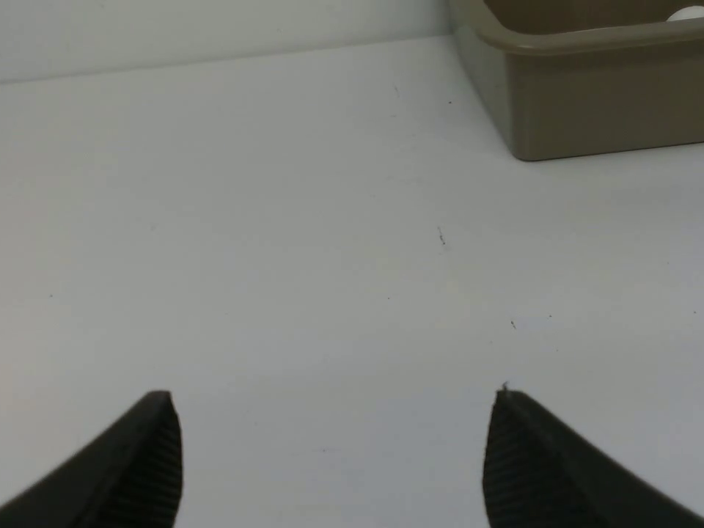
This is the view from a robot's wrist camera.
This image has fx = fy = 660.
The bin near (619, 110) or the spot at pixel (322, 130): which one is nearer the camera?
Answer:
the bin near (619, 110)
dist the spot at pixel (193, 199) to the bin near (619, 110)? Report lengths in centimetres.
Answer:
25.4 centimetres
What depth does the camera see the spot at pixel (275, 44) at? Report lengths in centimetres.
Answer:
55.4 centimetres
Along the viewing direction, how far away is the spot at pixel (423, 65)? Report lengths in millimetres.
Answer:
527 millimetres
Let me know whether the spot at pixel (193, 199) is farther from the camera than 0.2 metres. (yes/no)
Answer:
yes
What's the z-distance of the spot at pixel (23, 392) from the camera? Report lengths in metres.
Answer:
0.300 metres
